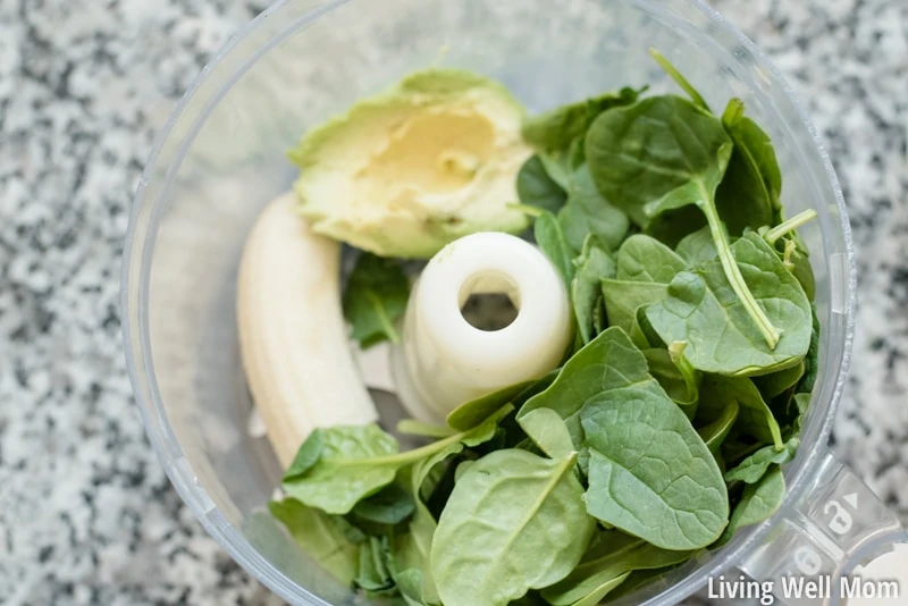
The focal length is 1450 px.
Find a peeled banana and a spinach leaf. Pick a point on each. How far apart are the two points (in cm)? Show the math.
Peeled banana: at (295, 331), depth: about 42.8 cm
Spinach leaf: at (671, 175), depth: about 41.2 cm
Gap across the image: about 11.8 cm
Depth gap = 42.8 - 41.2 = 1.6 cm
Total distance = sqrt(gap across the image^2 + depth gap^2) = sqrt(11.8^2 + 1.6^2) = 11.9 cm
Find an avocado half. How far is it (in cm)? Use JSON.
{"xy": [415, 165], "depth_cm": 44.0}
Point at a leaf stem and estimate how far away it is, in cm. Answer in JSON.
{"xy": [737, 275], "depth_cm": 37.6}
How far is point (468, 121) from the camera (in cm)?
43.5
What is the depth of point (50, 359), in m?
0.443
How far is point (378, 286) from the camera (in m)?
0.446
